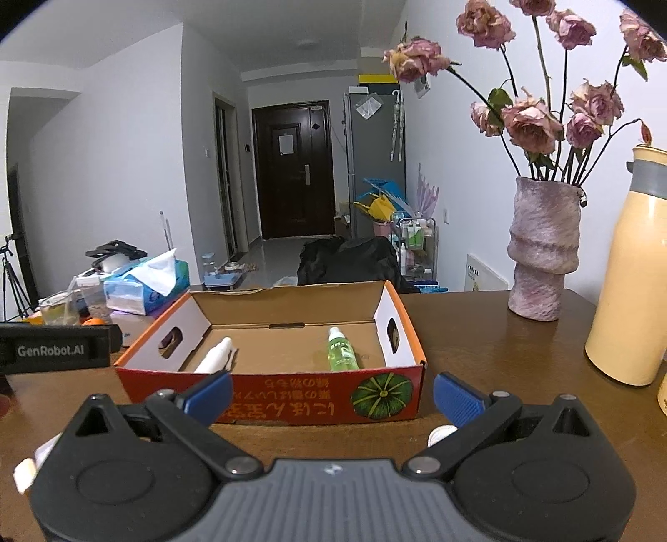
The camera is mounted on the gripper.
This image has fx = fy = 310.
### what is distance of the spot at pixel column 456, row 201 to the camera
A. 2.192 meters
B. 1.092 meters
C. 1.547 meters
C

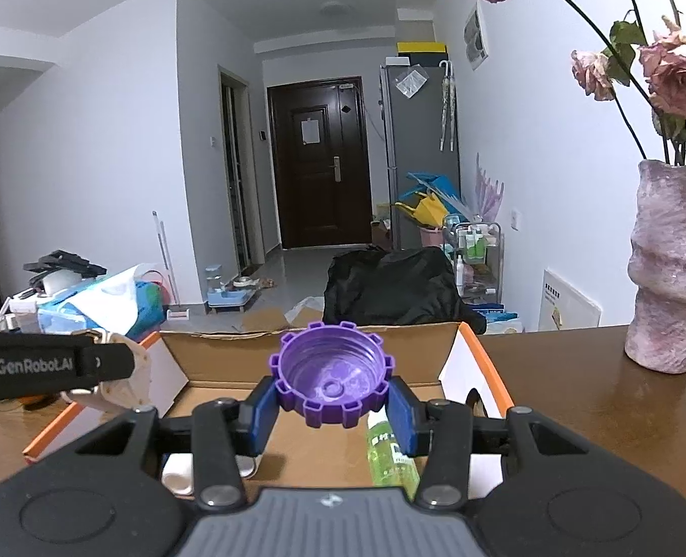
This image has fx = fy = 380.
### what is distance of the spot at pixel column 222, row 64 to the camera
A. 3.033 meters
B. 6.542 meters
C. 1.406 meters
A

